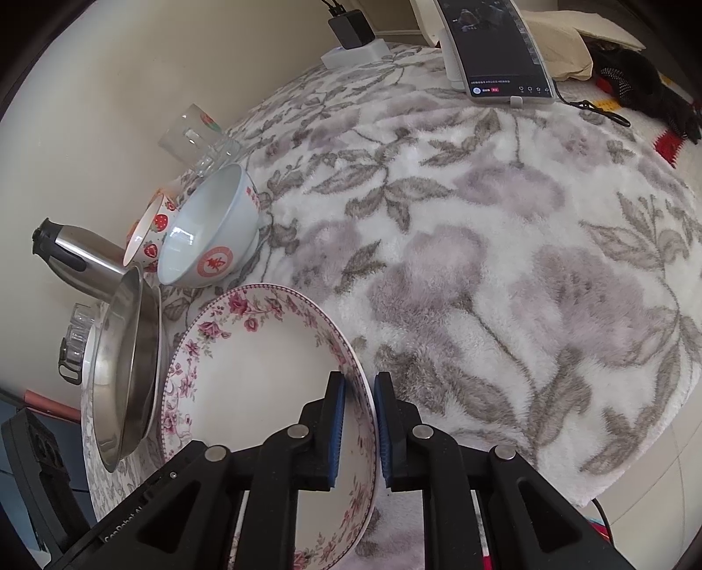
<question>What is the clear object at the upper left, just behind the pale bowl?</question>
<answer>It is a clear glass mug.</answer>
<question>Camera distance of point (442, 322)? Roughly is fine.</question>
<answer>123 mm</answer>
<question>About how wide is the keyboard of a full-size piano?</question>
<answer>A full-size piano keyboard is about 1.2 metres wide.</answer>
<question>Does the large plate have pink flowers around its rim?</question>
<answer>Yes, there are pink flowers around the plate's rim.</answer>
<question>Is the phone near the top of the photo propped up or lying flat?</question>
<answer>Propped up on a stand</answer>
